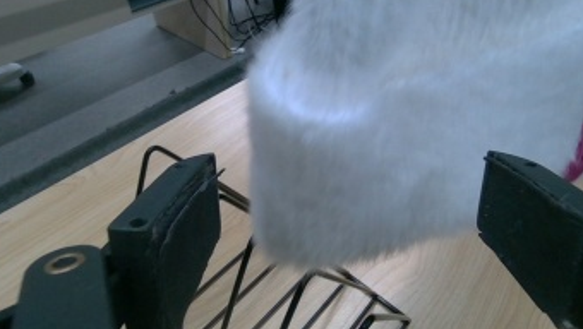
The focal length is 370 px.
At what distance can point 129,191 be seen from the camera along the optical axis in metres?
0.432

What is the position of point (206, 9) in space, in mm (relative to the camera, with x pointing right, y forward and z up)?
(-382, 1678, 701)

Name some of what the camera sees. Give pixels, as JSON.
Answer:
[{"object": "white fuzzy hat", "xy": [426, 103]}]

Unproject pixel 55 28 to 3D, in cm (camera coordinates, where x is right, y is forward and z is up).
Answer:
(-75.6, 121.5, 43.9)

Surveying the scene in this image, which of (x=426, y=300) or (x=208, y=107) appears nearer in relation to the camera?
(x=426, y=300)

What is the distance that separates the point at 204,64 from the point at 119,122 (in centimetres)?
49.6

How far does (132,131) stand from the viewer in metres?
1.439

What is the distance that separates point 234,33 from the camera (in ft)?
6.299

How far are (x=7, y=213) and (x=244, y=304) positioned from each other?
0.283 m

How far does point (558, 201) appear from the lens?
6.9cm

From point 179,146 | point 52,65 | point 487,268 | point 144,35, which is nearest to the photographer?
point 487,268

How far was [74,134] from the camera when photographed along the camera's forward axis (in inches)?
55.55

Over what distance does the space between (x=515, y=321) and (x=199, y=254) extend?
33.6cm

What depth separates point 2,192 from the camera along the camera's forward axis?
1228mm

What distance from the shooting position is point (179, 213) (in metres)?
0.075

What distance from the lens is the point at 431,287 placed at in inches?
13.39

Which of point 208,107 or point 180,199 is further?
point 208,107

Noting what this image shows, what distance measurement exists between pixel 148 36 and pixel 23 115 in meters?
0.711
